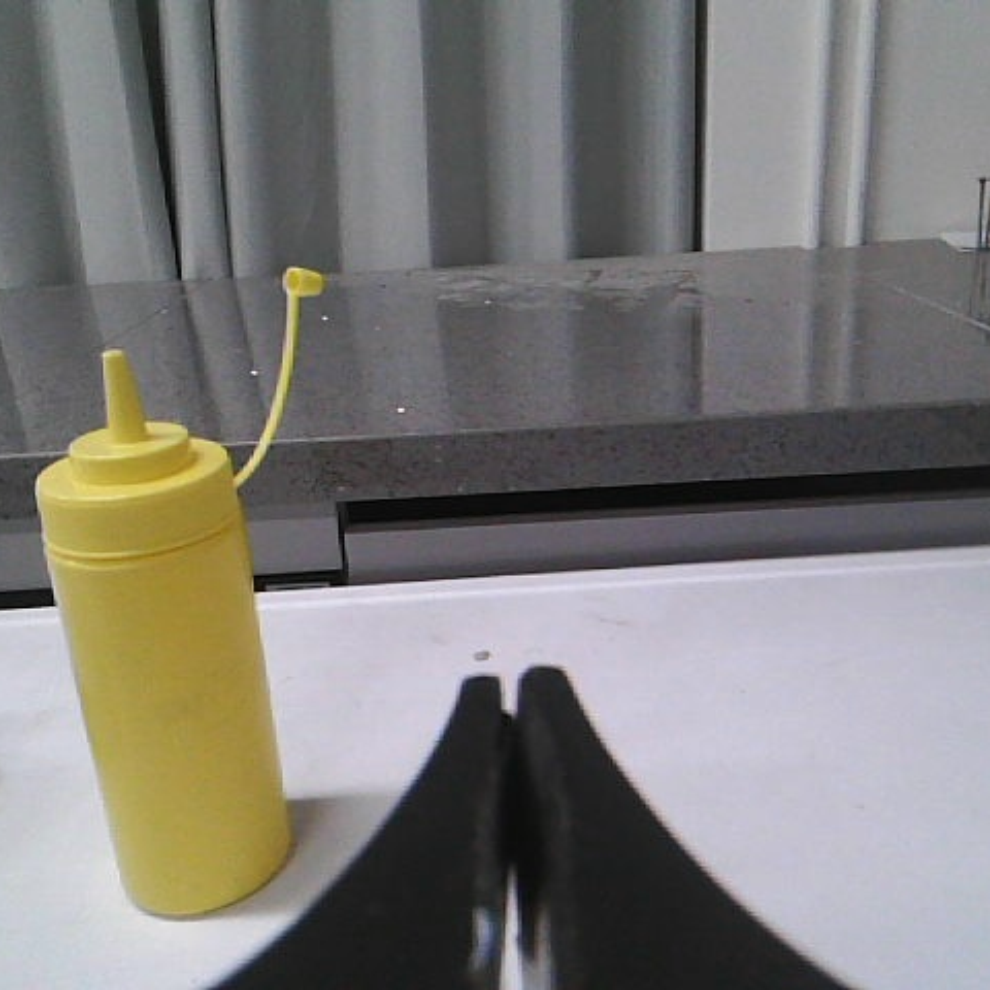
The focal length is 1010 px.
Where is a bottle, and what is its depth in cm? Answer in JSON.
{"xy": [149, 557], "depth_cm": 31.9}
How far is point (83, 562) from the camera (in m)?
0.317
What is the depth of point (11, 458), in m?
0.573
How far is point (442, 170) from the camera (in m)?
1.156
